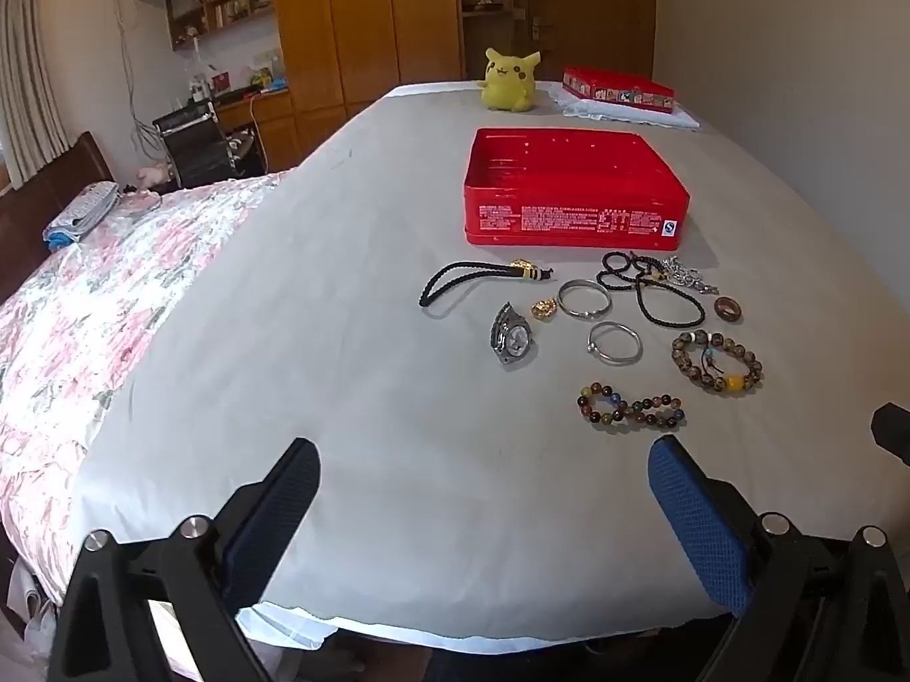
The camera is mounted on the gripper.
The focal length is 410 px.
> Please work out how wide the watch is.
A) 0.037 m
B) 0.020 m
A
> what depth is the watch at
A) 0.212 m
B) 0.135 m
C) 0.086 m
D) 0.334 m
D
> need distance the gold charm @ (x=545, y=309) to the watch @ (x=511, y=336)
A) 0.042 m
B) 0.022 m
A
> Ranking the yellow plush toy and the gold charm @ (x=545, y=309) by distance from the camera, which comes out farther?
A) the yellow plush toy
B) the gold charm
A
